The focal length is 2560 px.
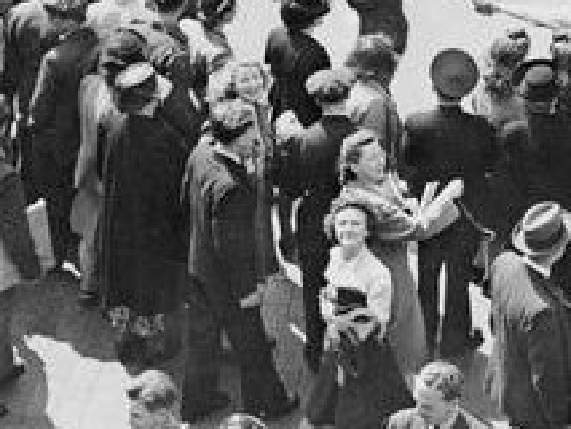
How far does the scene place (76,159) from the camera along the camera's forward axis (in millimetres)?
13037

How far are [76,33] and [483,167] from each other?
2200mm

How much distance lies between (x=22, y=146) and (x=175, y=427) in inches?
125

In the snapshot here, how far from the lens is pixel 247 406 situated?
12.5 m

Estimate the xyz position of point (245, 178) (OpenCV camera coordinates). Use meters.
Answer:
(-0.18, -0.17, 11.83)

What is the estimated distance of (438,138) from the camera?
1228cm

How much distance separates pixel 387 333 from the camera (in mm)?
11430

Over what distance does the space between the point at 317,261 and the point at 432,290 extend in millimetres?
607

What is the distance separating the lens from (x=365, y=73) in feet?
41.1

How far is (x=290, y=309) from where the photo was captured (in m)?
13.4

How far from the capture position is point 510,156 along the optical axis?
40.3ft

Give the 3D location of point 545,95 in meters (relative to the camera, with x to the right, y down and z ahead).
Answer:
(1.24, -0.57, 12.16)

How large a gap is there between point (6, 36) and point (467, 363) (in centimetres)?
292

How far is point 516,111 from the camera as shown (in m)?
12.3

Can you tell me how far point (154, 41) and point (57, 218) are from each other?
1193 mm

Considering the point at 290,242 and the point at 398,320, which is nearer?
the point at 398,320

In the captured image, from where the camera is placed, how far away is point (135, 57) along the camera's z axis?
12.3 m

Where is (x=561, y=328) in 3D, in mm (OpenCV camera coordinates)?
(1192, 493, 11025)

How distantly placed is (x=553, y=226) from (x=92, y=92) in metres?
2.75
